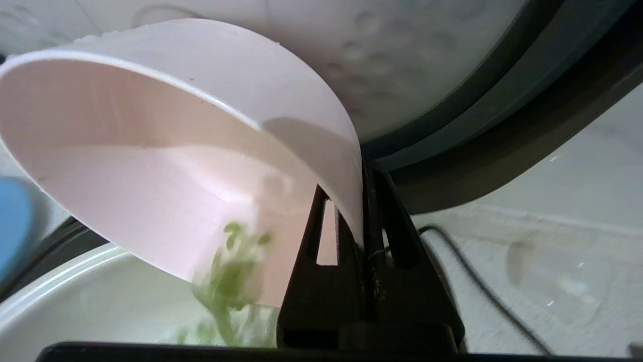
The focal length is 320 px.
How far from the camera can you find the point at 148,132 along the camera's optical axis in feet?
0.535

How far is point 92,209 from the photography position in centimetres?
15.2

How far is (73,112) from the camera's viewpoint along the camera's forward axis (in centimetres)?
13.1

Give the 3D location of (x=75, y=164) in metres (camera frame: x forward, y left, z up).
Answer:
(0.144, 0.110, 0.007)

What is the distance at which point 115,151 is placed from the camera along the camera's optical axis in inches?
6.19

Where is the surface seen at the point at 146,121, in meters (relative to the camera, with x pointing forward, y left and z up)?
(0.157, 0.086, 0.029)

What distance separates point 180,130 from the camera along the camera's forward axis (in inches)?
6.55

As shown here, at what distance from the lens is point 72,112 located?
13.0cm

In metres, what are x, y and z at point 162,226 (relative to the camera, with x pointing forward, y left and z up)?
(0.173, 0.085, -0.024)

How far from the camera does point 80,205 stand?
0.484 feet

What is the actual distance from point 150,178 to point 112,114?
0.039 meters

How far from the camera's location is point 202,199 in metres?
0.186

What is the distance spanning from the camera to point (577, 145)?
24.5 centimetres
